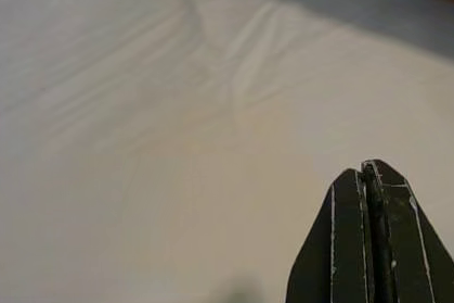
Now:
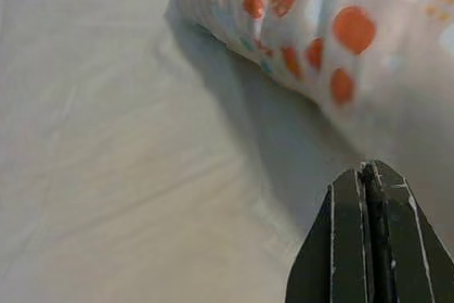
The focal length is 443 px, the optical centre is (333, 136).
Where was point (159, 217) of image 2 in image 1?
[72, 72]
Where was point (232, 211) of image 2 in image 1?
[147, 57]
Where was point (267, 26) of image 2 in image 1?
out of view
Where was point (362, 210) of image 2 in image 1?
on the gripper
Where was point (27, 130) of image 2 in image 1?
out of view
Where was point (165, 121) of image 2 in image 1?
out of view
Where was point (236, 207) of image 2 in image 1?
[151, 54]
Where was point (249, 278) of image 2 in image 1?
[162, 118]
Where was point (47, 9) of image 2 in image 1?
out of view
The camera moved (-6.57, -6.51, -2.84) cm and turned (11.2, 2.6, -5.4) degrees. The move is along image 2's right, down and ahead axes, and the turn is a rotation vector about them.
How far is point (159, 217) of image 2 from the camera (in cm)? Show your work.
Same point in image 1: (72, 72)
Lens distortion: small
Without the rotation = (72, 72) rotated by (-11.2, -2.6, 5.4) degrees = (52, 133)
Shift in x = 52 - 159 = -107 px
Pixels from centre = 52 - 333 = -281 px
Depth = (focal length × move right - pixels from centre × move ahead) / shift = (443 × (-6.57) - (-281) × (-2.84)) / (-107) = (-2910.51 - 798.04) / (-107) = -3708.55 / (-107) = 34.7 cm
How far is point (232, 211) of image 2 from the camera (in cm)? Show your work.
Same point in image 1: (147, 57)
Lens distortion: small
Without the rotation = (147, 57) rotated by (-11.2, -2.6, 5.4) degrees = (131, 126)
Shift in x = 131 - 232 = -101 px
Pixels from centre = 131 - 333 = -202 px
Depth = (focal length × move right - pixels from centre × move ahead) / shift = (443 × (-6.57) - (-202) × (-2.84)) / (-101) = (-2910.51 - 573.68) / (-101) = -3484.19 / (-101) = 34.5 cm
